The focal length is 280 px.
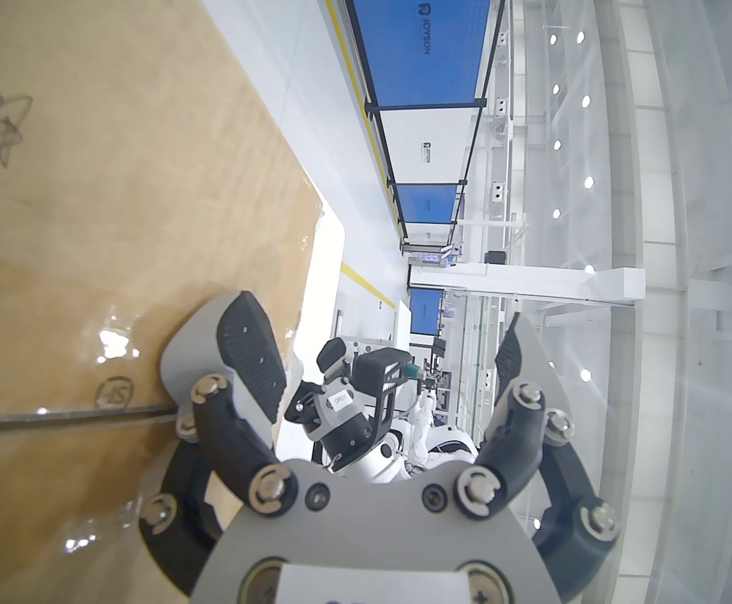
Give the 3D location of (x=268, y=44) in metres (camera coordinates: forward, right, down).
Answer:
(1.230, -0.458, -1.193)

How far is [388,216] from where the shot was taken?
4115mm

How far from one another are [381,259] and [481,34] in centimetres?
262.7

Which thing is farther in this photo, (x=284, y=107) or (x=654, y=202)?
(x=654, y=202)

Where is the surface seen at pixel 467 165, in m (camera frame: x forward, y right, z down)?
(3.317, 1.241, -1.667)

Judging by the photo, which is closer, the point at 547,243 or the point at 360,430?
the point at 360,430

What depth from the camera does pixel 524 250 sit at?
624.4cm

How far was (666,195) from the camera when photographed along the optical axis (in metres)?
4.222

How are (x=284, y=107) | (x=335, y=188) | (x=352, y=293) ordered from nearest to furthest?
(x=284, y=107), (x=335, y=188), (x=352, y=293)

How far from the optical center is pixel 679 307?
384.5 cm

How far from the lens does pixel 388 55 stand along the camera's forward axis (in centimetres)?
212.2

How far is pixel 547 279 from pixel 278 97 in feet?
18.637

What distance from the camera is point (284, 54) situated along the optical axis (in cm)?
134.5

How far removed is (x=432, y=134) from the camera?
9.497 ft

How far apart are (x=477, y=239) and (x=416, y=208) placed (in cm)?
262.5

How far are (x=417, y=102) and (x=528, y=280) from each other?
4261 mm

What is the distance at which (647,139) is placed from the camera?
437.1cm
